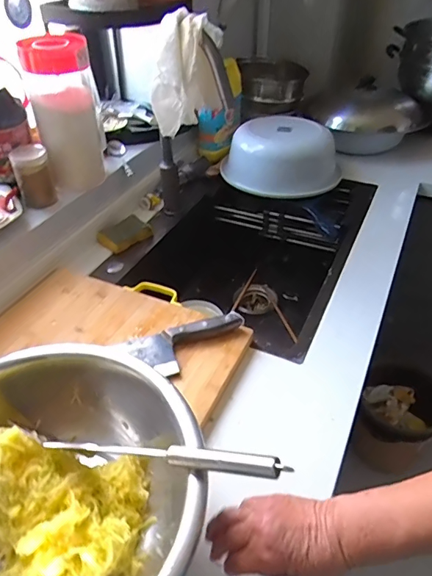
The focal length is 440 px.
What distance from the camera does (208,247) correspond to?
1.15 meters

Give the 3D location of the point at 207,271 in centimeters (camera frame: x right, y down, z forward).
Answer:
(-2.2, -4.3, 115.4)

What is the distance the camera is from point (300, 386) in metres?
0.66

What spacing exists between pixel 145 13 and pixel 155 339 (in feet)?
2.52

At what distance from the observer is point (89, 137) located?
2.826 ft

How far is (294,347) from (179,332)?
18.8 cm

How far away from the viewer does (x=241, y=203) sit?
110.7 cm

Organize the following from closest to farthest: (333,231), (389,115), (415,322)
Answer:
(333,231), (389,115), (415,322)

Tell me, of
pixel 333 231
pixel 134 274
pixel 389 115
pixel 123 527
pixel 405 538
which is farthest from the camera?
pixel 389 115

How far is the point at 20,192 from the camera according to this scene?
83.9 centimetres

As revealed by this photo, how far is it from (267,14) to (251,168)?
648mm

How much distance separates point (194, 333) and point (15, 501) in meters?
0.33

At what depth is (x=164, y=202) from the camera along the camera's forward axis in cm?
104.4

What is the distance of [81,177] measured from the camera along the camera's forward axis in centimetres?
88.5

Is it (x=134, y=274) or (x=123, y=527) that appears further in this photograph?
(x=134, y=274)

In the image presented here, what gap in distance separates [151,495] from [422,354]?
128.1cm

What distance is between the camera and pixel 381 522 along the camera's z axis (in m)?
0.38

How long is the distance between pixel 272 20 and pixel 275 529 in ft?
4.92

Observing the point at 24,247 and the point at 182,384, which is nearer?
the point at 182,384

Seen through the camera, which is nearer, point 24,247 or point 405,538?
point 405,538

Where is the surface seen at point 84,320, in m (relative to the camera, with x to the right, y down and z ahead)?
(-0.220, 0.055, 0.741)

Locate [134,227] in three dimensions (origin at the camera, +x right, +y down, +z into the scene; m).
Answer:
(-0.183, -0.135, 0.990)

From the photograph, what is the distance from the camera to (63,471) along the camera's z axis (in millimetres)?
482
